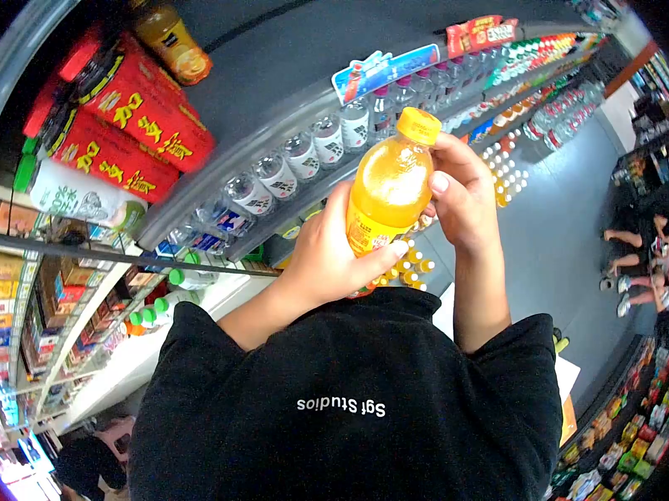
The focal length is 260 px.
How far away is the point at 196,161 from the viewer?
27.8 cm

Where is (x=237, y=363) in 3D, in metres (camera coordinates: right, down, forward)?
(-0.109, 0.128, 0.255)

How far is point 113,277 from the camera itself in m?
0.395

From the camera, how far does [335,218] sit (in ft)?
0.755

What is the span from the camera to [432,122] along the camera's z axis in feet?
0.501

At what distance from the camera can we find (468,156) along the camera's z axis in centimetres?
18.8

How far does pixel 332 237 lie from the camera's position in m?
0.229

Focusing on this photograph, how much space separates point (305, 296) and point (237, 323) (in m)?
0.115

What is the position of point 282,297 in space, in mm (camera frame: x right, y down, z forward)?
(-55, 49, 263)

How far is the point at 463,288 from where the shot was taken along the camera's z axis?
0.277m

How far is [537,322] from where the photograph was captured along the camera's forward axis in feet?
0.788

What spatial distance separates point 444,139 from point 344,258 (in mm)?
138

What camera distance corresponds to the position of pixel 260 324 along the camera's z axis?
0.911 ft

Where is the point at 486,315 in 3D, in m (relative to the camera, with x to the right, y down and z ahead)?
(0.181, 0.075, 0.260)
